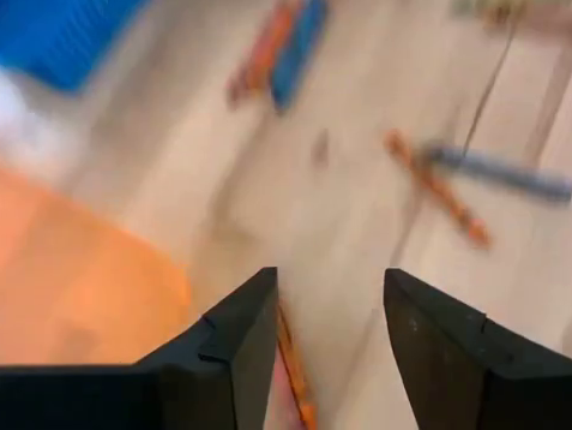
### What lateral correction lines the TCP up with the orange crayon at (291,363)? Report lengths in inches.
It comes to 0.5 inches to the left.

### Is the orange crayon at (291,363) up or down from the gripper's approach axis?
Move the gripper down.

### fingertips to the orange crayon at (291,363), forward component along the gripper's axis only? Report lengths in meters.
The orange crayon at (291,363) is 0.077 meters ahead.

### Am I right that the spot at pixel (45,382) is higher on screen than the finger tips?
No.

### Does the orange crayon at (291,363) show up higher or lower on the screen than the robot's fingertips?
In the shot, the orange crayon at (291,363) appears lower than the robot's fingertips.

